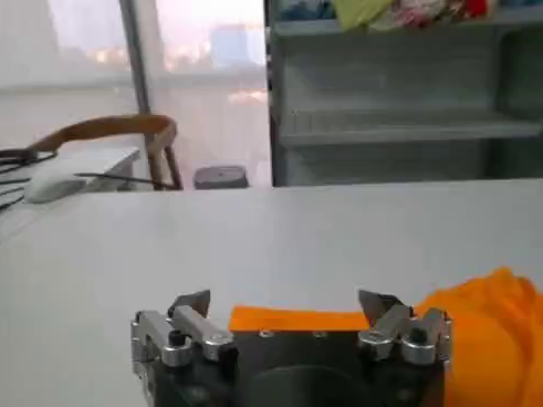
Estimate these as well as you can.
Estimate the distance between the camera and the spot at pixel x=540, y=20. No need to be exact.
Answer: The depth is 46 inches.
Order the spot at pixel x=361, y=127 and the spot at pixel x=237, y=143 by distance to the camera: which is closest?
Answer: The spot at pixel x=361, y=127 is closest.
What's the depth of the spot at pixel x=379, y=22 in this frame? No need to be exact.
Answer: The spot at pixel x=379, y=22 sits about 45 inches away.
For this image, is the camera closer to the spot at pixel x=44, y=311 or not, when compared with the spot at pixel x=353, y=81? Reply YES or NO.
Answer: YES
